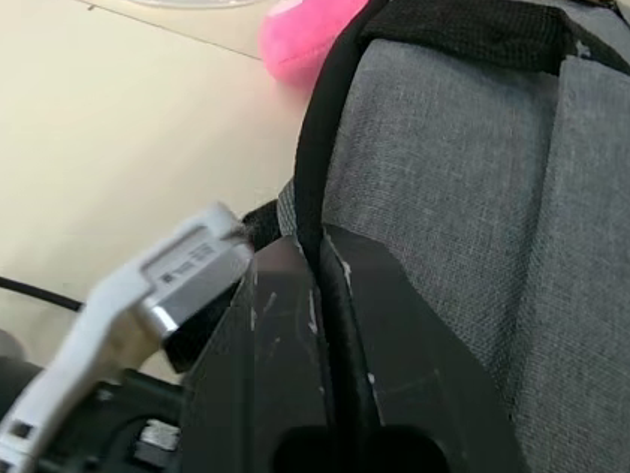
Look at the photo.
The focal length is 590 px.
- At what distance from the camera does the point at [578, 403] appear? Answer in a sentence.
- I'd say 8.9 centimeters.
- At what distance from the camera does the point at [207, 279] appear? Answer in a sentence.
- I'd say 17.0 centimeters.
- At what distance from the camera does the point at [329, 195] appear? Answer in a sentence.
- I'd say 11.2 centimeters.
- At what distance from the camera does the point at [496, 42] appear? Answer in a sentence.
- I'd say 13.6 centimeters.
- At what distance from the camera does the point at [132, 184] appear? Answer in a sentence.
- I'd say 33.2 centimeters.
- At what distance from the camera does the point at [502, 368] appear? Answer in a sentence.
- I'd say 9.7 centimeters.
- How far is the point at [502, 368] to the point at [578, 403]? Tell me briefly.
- About 1.2 centimeters apart.
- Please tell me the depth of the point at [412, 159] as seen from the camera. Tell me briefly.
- Somewhere near 11.8 centimeters.
